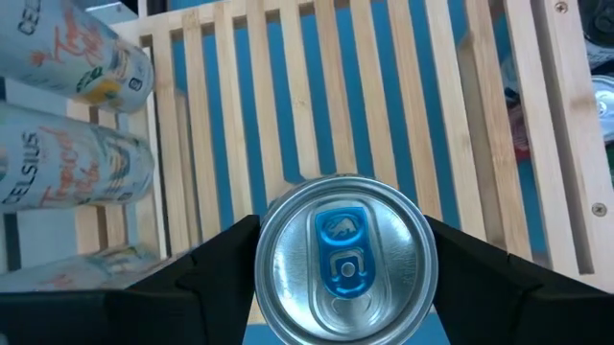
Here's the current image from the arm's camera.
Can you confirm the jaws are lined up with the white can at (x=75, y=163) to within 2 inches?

No.

